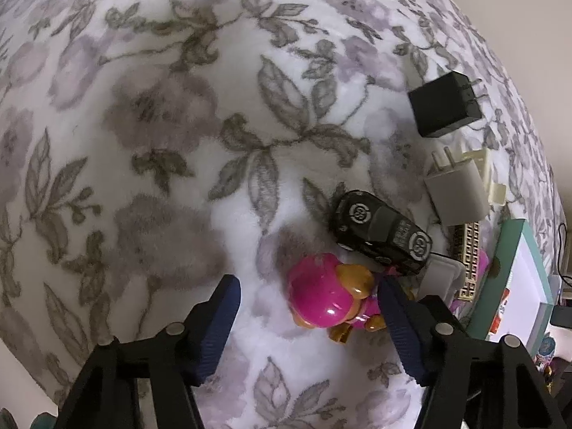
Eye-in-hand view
Relative to the camera, the black toy car sits at a depth of 13.8 centimetres.
Measured across, the black toy car comes to 3.4 centimetres.
Along the camera's viewing axis, the floral blanket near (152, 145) is 11.4 centimetres out.
